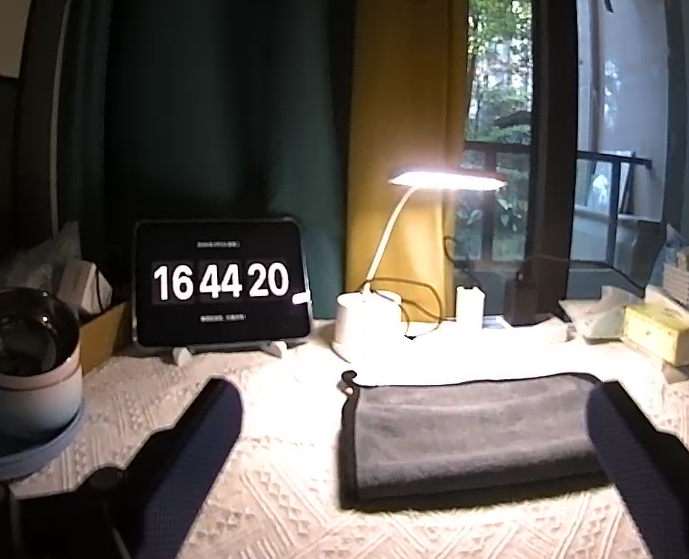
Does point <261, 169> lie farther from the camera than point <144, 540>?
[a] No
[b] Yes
[b]
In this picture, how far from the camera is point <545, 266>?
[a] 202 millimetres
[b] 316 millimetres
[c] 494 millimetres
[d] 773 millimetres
[d]
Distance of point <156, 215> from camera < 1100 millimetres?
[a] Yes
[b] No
[a]
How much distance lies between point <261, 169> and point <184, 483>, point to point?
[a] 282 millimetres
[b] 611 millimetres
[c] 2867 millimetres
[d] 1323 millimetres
[b]
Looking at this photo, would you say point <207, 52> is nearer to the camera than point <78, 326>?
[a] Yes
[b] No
[b]
